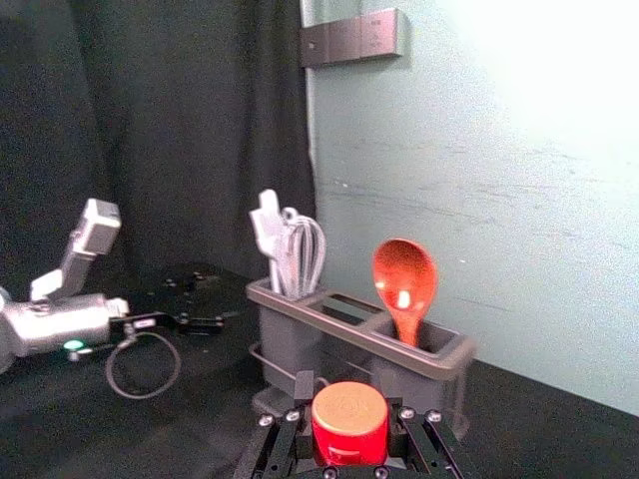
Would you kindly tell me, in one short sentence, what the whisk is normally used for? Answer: It is normally used for beating or mixing ingredients such as eggs or cream.
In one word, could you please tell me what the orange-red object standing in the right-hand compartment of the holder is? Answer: Spoon
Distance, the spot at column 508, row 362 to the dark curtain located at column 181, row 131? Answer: About 88.2cm.
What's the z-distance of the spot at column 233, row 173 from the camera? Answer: About 96.4cm.
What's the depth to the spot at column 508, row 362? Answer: About 84.2cm.
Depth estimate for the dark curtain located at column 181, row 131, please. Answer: About 88.1cm.
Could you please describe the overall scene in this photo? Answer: A grey utensil holder stands on a dark surface beside a pale wall, with light-coloured utensils including a whisk in one compartment and an orange-red spoon in another. A gripper at the bottom of the picture holds a red object with an orange-toned top, and part of a silver robot arm is visible on the left. A dark curtain hangs in the background.
